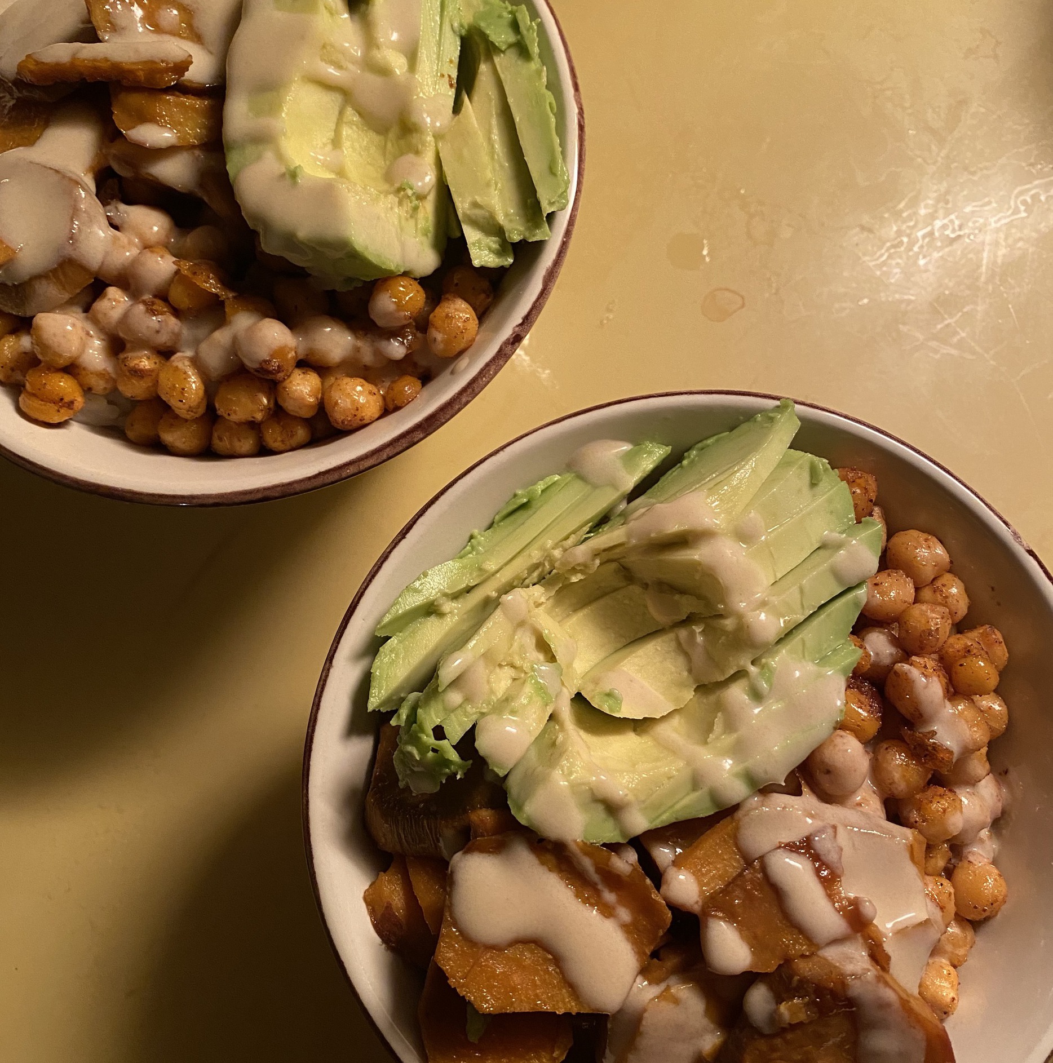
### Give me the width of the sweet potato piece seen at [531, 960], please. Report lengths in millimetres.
35 millimetres.

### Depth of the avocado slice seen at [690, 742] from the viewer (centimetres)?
26.9 centimetres.

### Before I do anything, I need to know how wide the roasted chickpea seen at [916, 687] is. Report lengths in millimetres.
12 millimetres.

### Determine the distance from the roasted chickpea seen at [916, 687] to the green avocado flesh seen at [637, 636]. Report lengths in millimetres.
55 millimetres.

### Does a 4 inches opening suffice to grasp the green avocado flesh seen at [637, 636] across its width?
Yes.

